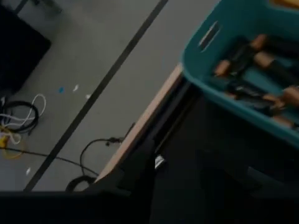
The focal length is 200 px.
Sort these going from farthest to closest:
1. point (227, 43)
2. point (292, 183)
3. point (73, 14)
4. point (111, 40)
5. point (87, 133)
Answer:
point (73, 14) > point (111, 40) > point (87, 133) > point (227, 43) > point (292, 183)

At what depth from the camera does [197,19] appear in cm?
129.2

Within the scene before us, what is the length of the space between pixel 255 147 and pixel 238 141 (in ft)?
0.050

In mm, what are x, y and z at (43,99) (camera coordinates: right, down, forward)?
(-894, -107, 1719)

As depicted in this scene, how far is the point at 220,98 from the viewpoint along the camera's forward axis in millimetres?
167

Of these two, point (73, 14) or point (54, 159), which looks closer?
point (54, 159)

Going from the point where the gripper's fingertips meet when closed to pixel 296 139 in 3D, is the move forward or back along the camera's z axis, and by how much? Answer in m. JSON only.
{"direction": "forward", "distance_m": 0.038}

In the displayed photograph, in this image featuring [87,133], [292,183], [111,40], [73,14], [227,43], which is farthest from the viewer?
[73,14]

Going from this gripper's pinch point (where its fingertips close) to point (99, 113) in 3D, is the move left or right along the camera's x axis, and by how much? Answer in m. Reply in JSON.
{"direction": "left", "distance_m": 0.347}

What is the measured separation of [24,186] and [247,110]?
1.702m

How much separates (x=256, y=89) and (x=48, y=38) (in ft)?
7.487

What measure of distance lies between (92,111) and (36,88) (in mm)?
778

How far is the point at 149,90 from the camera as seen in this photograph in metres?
1.257

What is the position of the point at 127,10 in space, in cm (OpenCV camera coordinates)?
(-18.0, -83.3, 165.6)

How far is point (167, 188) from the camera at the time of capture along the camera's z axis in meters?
0.200

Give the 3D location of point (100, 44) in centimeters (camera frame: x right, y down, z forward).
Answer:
(-39.6, -54.7, 164.9)

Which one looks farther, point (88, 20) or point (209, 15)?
point (88, 20)

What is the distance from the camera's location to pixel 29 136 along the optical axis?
1.628 meters

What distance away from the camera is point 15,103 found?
5.940ft

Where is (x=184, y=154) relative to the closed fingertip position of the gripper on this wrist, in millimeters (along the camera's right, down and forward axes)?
(22, 23, 95)

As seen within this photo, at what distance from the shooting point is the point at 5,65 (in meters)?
1.769

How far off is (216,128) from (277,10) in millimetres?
119

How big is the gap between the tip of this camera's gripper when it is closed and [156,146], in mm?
109

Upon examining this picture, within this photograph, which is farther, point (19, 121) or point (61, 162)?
point (19, 121)

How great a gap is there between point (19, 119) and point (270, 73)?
1936 millimetres

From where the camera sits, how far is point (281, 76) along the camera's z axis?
0.591 ft

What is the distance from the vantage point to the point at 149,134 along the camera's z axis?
21.1 cm
